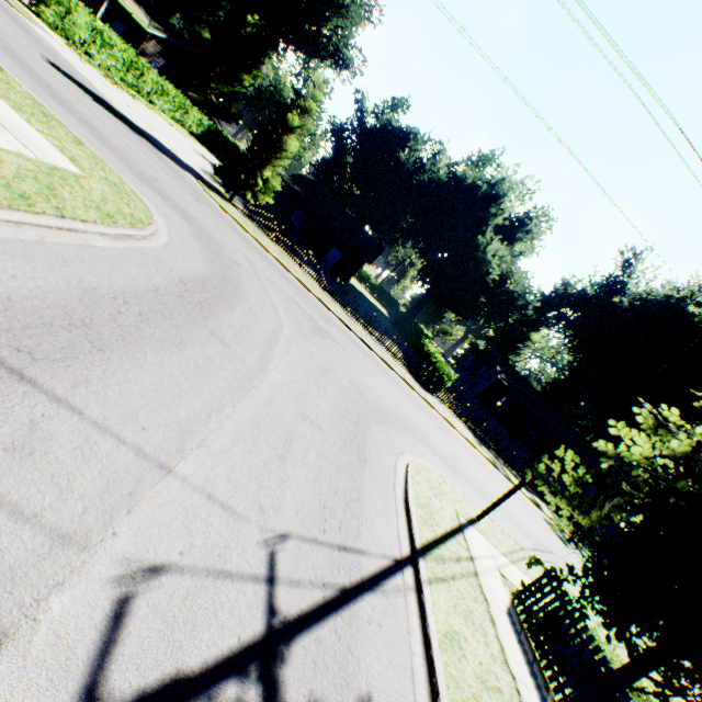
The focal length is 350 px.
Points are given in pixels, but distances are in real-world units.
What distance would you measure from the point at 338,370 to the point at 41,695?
10.2 metres

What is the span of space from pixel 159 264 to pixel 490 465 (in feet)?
65.6

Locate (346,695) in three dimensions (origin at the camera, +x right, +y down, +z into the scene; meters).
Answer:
(-0.05, 3.59, 3.66)

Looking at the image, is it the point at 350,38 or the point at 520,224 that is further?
the point at 350,38

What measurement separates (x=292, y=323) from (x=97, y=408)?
28.1ft

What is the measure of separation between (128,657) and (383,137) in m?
59.1

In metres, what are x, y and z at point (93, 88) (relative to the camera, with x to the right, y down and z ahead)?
(-12.88, -13.16, 17.58)

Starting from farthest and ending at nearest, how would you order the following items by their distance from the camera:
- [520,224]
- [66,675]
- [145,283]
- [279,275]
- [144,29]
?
1. [520,224]
2. [144,29]
3. [279,275]
4. [145,283]
5. [66,675]

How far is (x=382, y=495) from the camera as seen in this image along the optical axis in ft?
25.2

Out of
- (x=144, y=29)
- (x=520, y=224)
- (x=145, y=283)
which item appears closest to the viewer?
(x=145, y=283)

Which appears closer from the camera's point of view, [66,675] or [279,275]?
[66,675]

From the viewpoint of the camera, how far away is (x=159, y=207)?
36.3 ft

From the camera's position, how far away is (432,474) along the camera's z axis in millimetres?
10977

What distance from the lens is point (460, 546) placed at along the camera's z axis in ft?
27.5

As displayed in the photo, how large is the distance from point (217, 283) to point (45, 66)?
1313 cm

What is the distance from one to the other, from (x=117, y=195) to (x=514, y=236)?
4248 cm

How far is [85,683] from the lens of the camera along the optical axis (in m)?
2.37

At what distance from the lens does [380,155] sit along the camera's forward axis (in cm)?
5494

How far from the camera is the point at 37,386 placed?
3693 mm

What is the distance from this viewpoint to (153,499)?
3697mm

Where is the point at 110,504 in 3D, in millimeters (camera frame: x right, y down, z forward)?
(-2296, 1459, 3348)

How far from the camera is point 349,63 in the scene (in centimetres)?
4422

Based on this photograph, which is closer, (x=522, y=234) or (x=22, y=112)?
(x=22, y=112)
